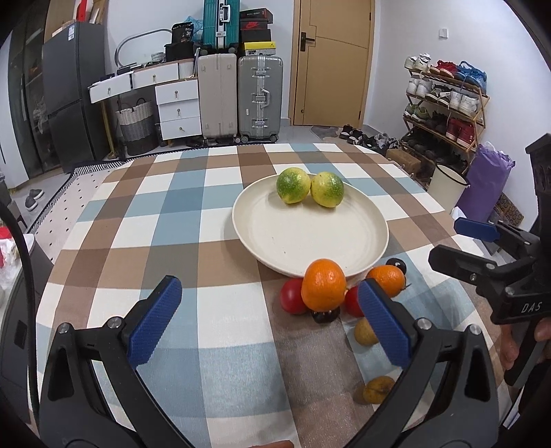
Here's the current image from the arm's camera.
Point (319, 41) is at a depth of 72 inches.
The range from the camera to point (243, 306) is 9 inches.
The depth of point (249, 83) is 63 inches.
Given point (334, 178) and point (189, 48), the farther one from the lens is point (189, 48).
